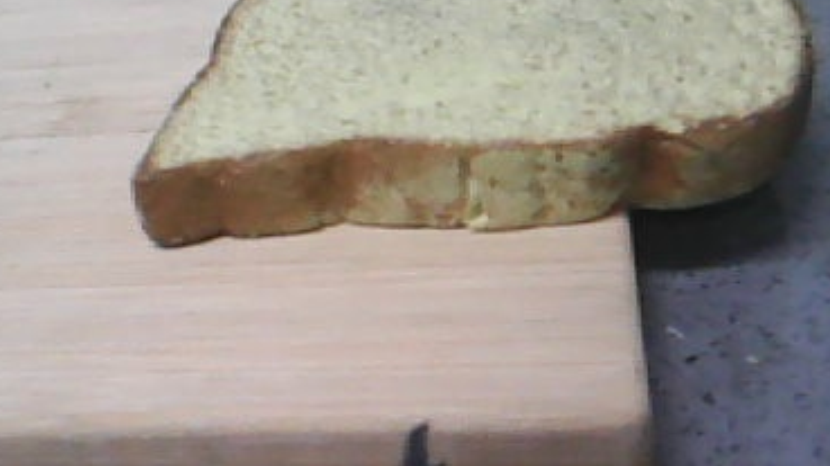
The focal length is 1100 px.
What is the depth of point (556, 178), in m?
0.22
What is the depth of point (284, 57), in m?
0.28
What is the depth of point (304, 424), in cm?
18.9
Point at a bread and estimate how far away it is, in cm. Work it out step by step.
Location: (527, 86)
Edges: (175, 106), (810, 76)
Size in the image = sqrt((810 - 175)**2 + (106 - 76)**2) = 636 px
True size ~ 13.9 cm
Distance = focal length * true size / size in the image = 1100 * 13.9 / 636 = 24.0 cm
